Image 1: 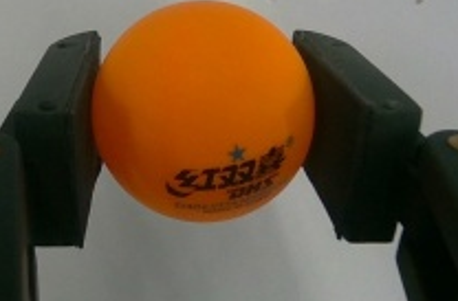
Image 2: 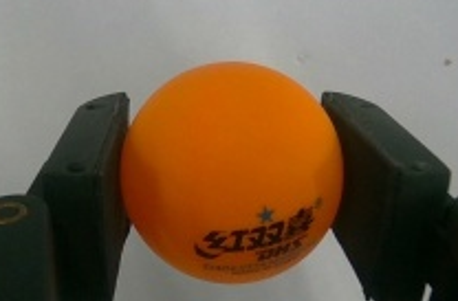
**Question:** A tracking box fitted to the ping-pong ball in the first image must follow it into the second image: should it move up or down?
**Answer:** down

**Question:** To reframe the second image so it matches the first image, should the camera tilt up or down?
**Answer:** down

